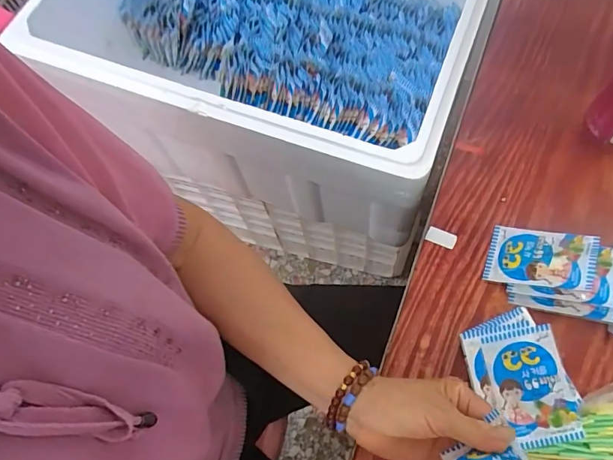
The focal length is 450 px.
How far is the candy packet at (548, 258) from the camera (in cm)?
46.0
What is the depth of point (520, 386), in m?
0.408
